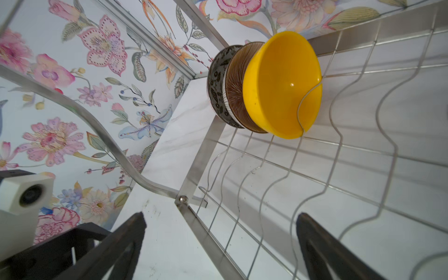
[INFO] the yellow bowl seen at <279, 84> relative offset (hand frame): right: 7 cm; up: 5 cm; forward: 14 cm
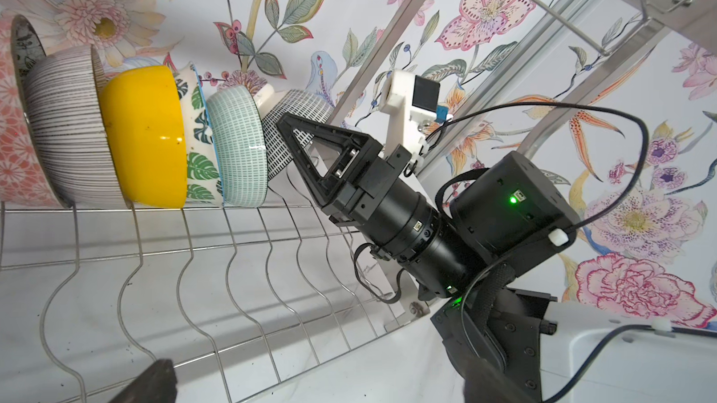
[INFO] the black-and-white bowl seen at <276, 139> relative offset (hand frame): left: 4 cm; up: 2 cm; forward: 19 cm
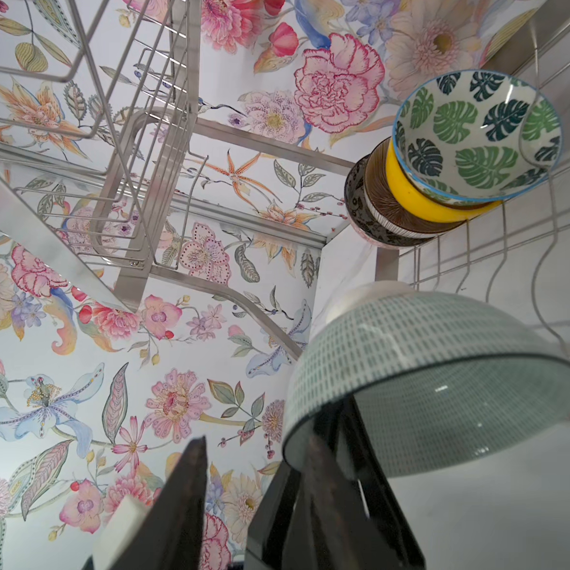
[INFO] the leaf-print bowl seen at <475, 140> relative offset (hand frame): right: 20 cm; up: 6 cm; forward: 26 cm
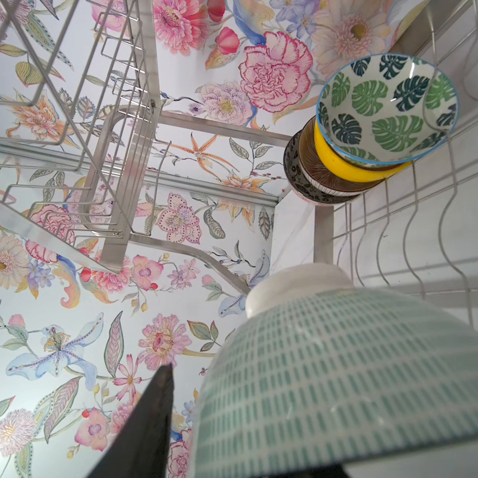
[INFO] the leaf-print bowl seen at <388, 108> relative offset (hand frame): right: 19 cm; up: 7 cm; forward: 26 cm
